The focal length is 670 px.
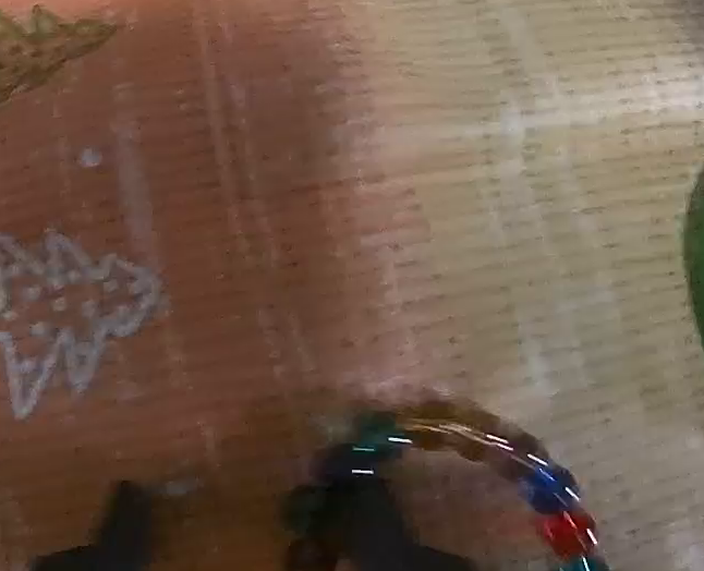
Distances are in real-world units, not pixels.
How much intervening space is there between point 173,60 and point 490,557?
0.386ft

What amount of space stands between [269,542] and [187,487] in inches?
0.68

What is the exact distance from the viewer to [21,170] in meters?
0.122

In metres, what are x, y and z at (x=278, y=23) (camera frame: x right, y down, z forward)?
(-0.015, -0.058, 0.140)

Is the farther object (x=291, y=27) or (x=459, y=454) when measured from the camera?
(x=291, y=27)

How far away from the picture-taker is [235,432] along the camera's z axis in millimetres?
115

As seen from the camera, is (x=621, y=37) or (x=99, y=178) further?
(x=621, y=37)

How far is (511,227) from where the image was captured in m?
0.132

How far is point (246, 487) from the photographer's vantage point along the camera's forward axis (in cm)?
11.2

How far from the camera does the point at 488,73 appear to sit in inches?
5.52

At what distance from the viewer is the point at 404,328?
0.406ft

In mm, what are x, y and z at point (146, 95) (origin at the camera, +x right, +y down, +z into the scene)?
(-41, -40, 130)

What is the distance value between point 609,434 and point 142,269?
0.312 feet

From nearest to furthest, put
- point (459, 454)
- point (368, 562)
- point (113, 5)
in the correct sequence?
point (368, 562)
point (459, 454)
point (113, 5)

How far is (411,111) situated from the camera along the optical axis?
0.136 m

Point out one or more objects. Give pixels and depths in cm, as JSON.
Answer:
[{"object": "striped patterned cloth", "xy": [348, 3], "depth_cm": 14.4}]

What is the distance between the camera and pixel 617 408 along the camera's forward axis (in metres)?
0.123

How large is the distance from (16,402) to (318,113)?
0.082m
